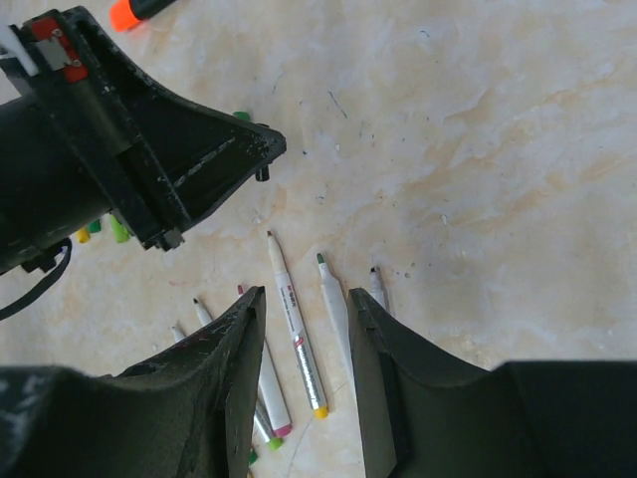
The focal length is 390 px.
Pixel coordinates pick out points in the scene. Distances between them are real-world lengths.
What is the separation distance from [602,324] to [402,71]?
17.2 cm

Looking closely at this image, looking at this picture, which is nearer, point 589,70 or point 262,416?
point 589,70

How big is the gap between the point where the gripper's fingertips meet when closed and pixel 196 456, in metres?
0.089

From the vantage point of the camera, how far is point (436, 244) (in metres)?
0.224

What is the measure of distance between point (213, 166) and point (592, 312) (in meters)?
0.201

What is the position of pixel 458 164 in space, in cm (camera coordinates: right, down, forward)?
(7.8, -4.3, 21.7)

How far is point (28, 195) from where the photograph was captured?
0.146m

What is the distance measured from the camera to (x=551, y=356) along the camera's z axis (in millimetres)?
194

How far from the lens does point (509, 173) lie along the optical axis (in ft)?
0.668

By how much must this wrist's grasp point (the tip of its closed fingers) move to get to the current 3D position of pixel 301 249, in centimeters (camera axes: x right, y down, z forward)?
(-0.8, -1.5, 12.5)

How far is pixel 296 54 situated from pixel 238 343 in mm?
239

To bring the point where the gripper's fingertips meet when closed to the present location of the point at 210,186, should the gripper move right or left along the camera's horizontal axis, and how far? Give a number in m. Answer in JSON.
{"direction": "left", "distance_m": 0.053}

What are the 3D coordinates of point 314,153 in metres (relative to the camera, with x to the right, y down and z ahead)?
(-0.003, -0.060, 0.267)

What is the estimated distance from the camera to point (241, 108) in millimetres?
302

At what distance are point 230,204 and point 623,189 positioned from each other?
0.815ft

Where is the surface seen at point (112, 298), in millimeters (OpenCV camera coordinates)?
(-211, 58, 399)

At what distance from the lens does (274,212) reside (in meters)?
0.286

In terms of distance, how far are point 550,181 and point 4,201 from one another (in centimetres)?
23.8

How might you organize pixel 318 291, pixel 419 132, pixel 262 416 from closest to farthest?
pixel 419 132 < pixel 318 291 < pixel 262 416

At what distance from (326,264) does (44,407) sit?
0.765 ft

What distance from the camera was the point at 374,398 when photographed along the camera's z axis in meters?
0.090

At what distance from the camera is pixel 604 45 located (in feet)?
0.594

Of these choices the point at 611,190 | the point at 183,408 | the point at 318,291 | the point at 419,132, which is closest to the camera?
the point at 183,408

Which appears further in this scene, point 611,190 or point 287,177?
point 287,177

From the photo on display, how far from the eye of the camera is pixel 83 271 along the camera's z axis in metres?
0.430

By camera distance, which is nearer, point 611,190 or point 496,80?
point 611,190

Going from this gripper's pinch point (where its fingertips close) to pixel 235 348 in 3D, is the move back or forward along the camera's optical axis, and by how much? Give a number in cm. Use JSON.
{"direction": "back", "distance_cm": 5.8}
